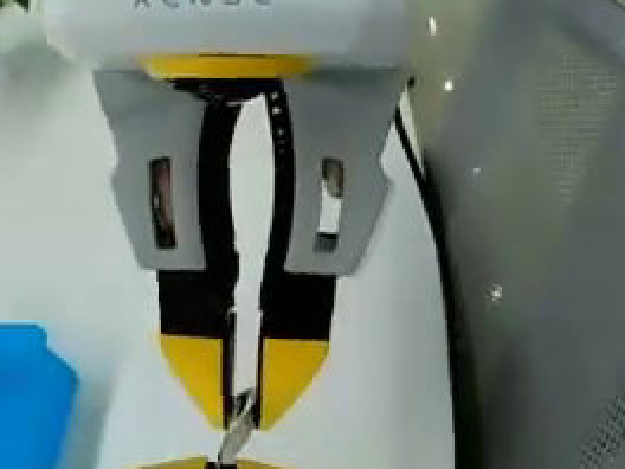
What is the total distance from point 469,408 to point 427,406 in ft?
0.09

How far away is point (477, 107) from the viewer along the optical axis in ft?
1.00

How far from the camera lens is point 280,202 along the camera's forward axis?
139 mm

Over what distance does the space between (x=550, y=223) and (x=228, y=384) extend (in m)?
0.18

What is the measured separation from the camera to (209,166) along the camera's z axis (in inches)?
5.34

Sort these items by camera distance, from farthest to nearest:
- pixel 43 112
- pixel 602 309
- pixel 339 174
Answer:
pixel 43 112 → pixel 602 309 → pixel 339 174

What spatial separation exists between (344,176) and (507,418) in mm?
177

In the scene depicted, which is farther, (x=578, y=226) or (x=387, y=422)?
(x=387, y=422)

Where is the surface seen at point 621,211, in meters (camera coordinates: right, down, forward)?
(0.135, -0.008, 0.188)

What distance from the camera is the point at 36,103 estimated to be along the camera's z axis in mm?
575

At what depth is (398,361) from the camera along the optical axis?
26.8 cm

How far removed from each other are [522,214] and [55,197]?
1.303 ft

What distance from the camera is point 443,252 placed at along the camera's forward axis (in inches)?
12.20

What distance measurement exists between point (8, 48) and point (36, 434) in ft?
2.69

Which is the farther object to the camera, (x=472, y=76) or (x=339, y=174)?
(x=472, y=76)

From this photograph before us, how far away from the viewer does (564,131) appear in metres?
0.23

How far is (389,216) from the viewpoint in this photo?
0.33 metres

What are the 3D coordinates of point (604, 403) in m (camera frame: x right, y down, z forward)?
(0.133, 0.074, 0.186)

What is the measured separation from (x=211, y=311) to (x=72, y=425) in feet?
0.66

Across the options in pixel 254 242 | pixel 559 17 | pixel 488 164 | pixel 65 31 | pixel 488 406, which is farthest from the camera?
pixel 254 242

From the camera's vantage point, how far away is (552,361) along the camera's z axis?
0.22m

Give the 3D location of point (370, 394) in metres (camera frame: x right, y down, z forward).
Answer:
(0.033, 0.086, 0.260)

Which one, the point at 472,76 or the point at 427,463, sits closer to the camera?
the point at 427,463
